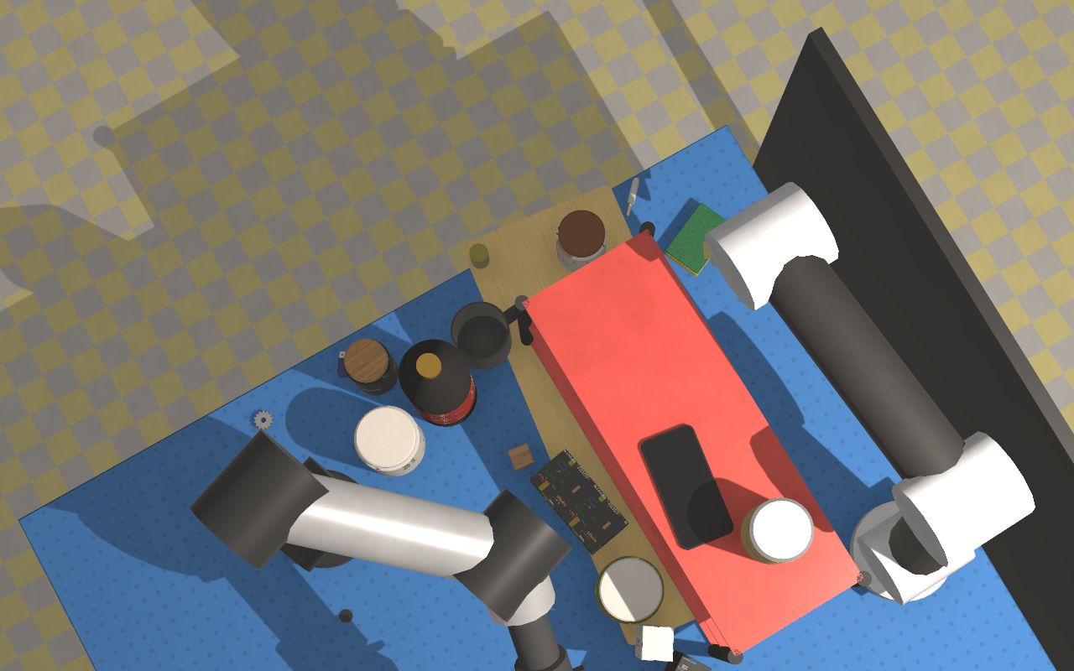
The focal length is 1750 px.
Looking through the camera, the jar near (629,590) is about 226 centimetres away.
In this image, the depth of the can near (777,531) is roughly 200 centimetres.
In this photo, of the box near (654,642) and the point at (1012,125), the one closer to the camera is the box near (654,642).
The point at (193,353) is at a depth of 308 centimetres.
The point at (639,387) and the box near (654,642) are 32 centimetres apart.
The photo places the point at (320,551) at a depth of 224 centimetres.
The point at (615,477) sits 241 centimetres from the camera.
Taking depth into account, the can near (777,531) and the jar near (629,590) are 32 centimetres apart.
